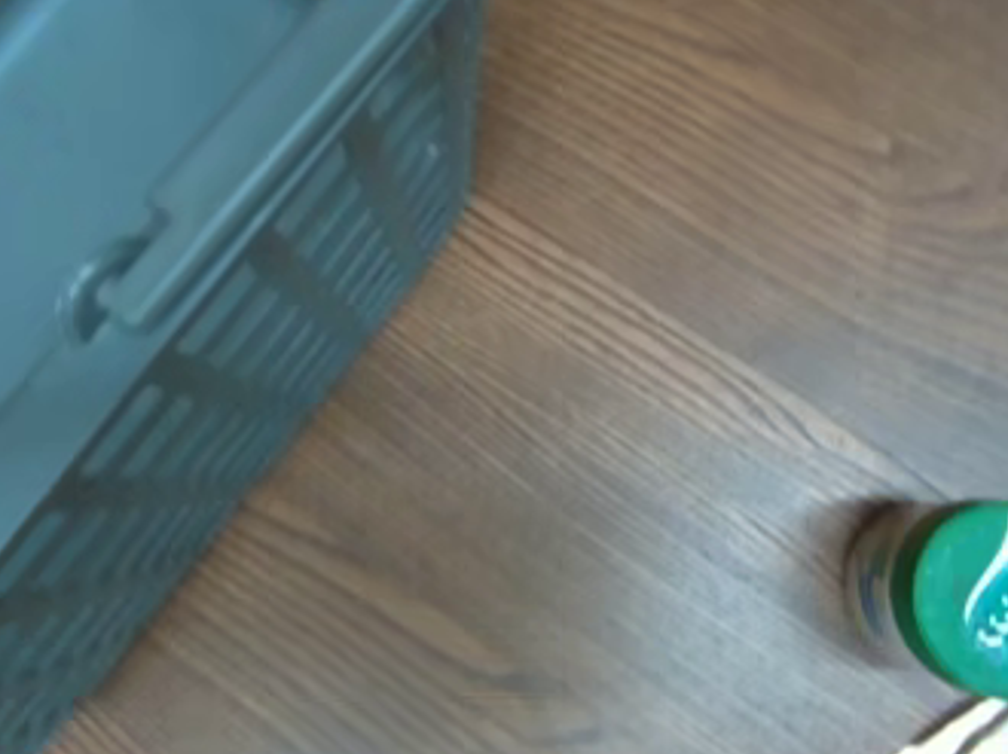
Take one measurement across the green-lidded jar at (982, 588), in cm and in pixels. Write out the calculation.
True span: about 6.2 cm
Edges: (982, 502), (982, 694)
Apparent span = 694 - 502 = 192 px
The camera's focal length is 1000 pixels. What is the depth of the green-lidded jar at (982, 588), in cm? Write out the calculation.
Depth = focal length * true span / apparent span = 1000 * 6.2 / 192 = 32.3 cm
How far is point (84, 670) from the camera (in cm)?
36.9
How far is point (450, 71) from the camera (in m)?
0.28
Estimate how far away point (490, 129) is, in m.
0.46
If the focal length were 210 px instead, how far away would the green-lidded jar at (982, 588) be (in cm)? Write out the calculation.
Depth = focal length * true span / apparent span = 210 * 6.2 / 192 = 6.8 cm
